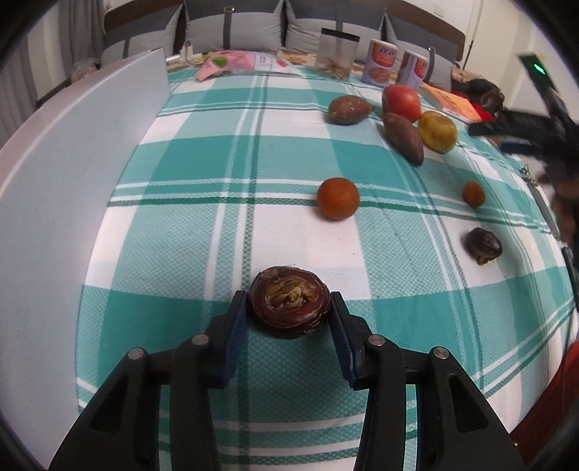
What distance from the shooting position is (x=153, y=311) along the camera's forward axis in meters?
0.117

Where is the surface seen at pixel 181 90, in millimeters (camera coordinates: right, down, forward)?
(-195, -279, 315)

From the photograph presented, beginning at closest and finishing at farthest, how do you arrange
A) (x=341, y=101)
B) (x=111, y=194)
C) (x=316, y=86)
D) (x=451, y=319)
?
(x=451, y=319)
(x=111, y=194)
(x=341, y=101)
(x=316, y=86)

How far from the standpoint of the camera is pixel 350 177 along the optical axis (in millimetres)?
195

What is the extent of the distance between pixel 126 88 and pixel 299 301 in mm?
264

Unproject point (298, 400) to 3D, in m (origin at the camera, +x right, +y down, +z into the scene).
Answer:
(0.006, 0.086, 0.098)

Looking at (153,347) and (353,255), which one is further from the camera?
(353,255)

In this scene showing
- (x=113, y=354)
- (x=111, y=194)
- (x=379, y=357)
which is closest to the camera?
(x=379, y=357)

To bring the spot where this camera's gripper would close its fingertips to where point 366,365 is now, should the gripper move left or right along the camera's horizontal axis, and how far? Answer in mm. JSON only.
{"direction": "right", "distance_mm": 28}

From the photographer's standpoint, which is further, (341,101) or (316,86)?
(316,86)

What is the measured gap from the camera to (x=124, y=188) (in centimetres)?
17.1

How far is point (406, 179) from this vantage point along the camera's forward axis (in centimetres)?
20.4

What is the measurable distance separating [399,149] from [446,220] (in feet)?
0.347

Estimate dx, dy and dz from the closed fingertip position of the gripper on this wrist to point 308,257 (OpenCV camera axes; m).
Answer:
(0.015, -0.024, 0.017)

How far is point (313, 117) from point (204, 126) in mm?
138

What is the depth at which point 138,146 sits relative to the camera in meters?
0.209

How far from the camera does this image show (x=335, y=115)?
23.6cm

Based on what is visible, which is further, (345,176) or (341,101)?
(341,101)

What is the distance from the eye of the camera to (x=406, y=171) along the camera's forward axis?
0.698 ft

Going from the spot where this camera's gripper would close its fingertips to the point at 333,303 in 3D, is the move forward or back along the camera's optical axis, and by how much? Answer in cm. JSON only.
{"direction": "back", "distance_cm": 2.5}

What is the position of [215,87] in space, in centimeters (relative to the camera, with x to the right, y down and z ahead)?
(-12.7, -27.0, 31.6)

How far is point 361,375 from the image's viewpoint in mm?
62

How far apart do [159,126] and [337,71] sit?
38.7 centimetres

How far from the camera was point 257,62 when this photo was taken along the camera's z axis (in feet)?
1.117

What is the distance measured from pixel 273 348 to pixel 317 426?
5.4cm

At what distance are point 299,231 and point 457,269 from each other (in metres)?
0.141

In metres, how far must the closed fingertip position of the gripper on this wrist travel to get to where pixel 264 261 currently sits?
0.028
